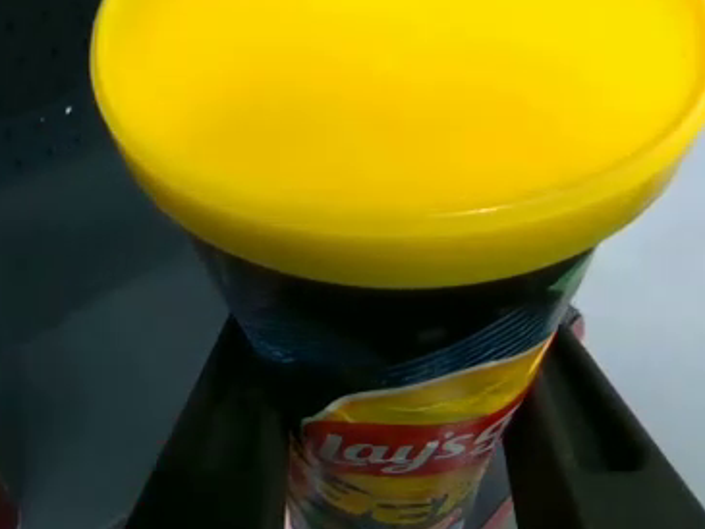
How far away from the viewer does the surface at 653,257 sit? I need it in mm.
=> 1828
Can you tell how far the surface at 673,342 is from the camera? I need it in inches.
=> 64
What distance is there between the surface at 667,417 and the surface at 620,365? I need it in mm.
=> 163
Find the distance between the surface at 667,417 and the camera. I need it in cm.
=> 146
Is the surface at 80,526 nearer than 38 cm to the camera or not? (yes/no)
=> Yes
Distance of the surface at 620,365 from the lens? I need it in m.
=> 1.56
